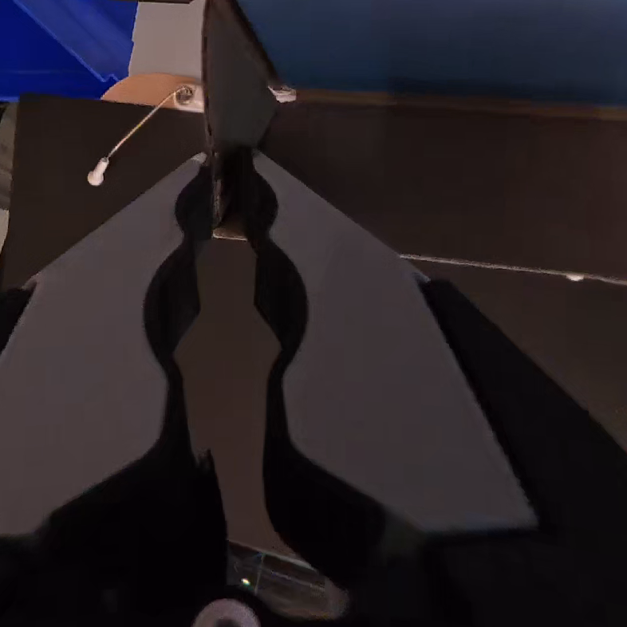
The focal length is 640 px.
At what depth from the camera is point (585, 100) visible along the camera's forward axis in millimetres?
144

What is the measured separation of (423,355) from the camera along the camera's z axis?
0.286 feet

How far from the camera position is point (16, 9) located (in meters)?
0.526

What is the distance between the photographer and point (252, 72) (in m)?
0.151

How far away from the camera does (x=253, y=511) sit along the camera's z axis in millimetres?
449

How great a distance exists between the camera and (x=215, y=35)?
132 mm

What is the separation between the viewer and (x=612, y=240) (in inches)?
5.80

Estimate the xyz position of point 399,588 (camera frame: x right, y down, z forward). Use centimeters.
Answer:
(0.7, 2.4, 6.4)

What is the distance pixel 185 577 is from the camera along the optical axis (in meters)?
0.118

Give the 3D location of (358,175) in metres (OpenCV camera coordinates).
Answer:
(0.010, -0.035, 0.159)

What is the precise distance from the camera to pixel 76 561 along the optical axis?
65mm

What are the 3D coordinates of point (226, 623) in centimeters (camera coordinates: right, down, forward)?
(-0.8, 2.5, 5.7)
